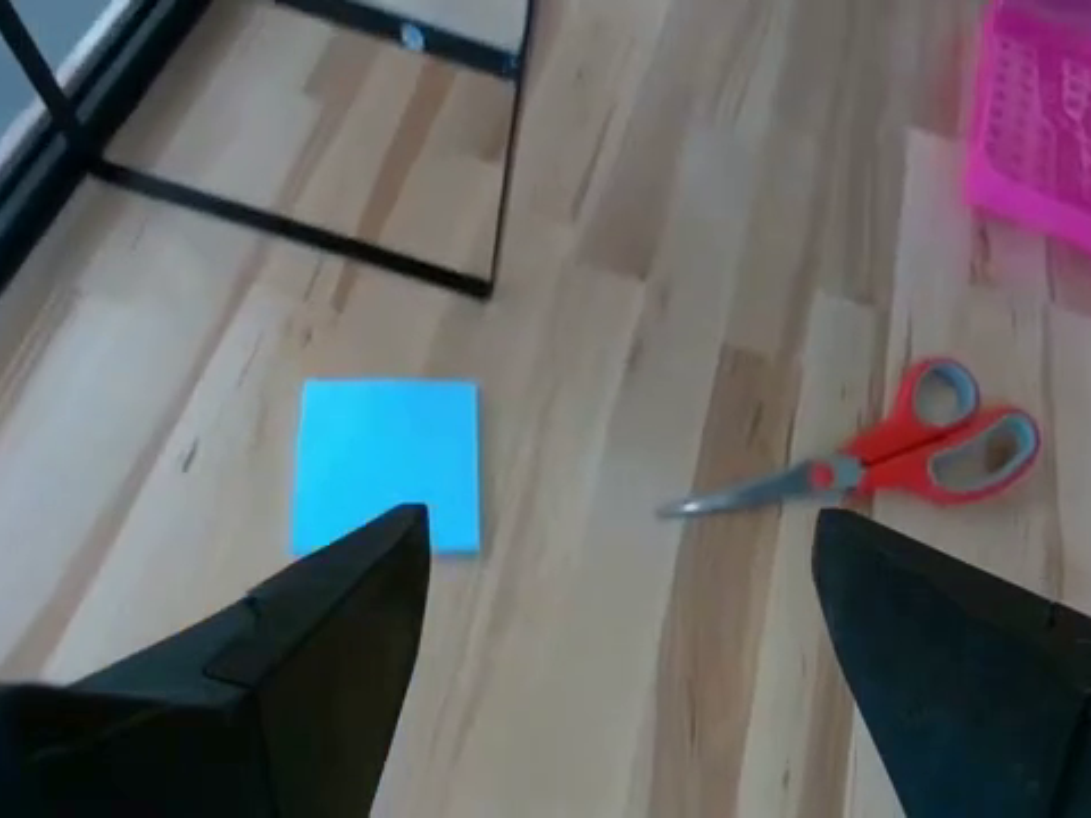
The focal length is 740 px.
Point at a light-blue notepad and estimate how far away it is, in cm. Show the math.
Position in the image: (387, 430)
Opposite edges: (295, 468), (477, 465)
Size in the image = √((477 − 295)² + (468 − 465)²) = 182 px
Real size ≈ 7.7 cm
Distance = focal length × real size ÷ size in the image = 740 × 7.7 ÷ 182 = 31.3 cm
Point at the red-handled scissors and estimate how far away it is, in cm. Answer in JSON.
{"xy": [946, 453], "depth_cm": 36.2}
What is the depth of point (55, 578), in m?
0.285
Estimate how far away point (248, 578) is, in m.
0.297
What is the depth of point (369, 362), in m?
0.342
